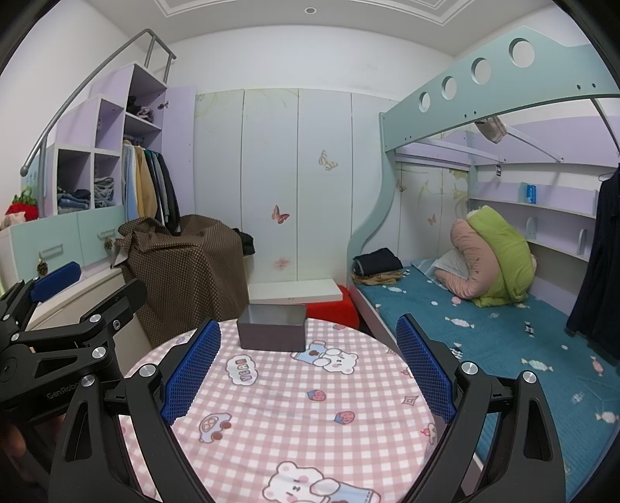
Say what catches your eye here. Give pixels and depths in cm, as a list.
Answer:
- pink checked cloth (295, 410): 32.4 cm

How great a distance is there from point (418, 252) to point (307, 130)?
1323mm

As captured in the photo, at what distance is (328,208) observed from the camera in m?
1.734

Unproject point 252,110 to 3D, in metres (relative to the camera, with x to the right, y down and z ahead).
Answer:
(-0.379, -1.083, 1.500)

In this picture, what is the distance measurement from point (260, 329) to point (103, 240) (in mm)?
971

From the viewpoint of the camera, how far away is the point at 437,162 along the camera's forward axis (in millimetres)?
1676

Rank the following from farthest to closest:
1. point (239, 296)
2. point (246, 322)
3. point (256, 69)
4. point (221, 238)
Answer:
point (256, 69)
point (239, 296)
point (221, 238)
point (246, 322)

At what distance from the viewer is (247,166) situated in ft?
5.262

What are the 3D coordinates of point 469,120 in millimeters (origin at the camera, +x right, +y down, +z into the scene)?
(675, -558, 681)

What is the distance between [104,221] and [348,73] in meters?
1.980

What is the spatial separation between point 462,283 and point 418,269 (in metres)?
0.537

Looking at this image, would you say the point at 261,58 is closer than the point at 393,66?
Yes

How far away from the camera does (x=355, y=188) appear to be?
5.619 ft

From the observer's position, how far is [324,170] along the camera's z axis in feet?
5.452

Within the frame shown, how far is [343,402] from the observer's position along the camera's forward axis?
0.335m

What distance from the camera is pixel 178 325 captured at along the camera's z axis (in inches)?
39.46

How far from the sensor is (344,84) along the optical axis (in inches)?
59.77

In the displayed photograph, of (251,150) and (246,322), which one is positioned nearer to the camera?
(246,322)
